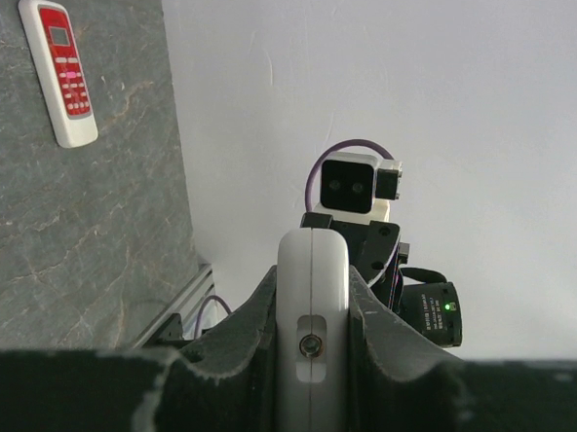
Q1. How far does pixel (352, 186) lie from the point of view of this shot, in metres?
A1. 0.318 metres

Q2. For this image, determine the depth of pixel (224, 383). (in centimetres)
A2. 4.8 centimetres

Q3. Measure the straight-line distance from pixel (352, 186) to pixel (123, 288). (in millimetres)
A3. 347 millimetres

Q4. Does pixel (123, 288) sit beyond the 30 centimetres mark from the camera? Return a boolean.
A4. true

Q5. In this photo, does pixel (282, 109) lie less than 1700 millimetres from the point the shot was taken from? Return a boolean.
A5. true

